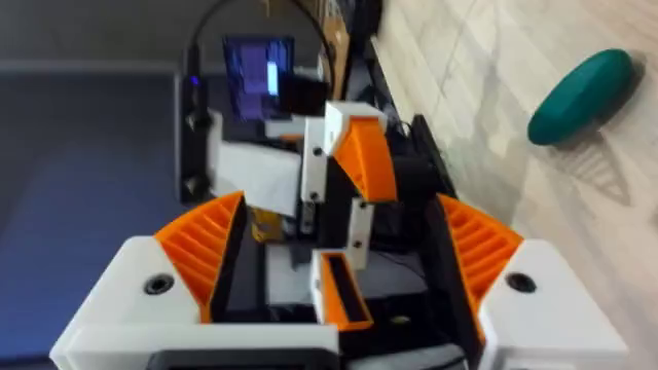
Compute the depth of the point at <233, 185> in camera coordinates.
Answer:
13.3 inches.
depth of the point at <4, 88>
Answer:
72.0 inches.
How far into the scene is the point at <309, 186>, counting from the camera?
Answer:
11.9 inches.
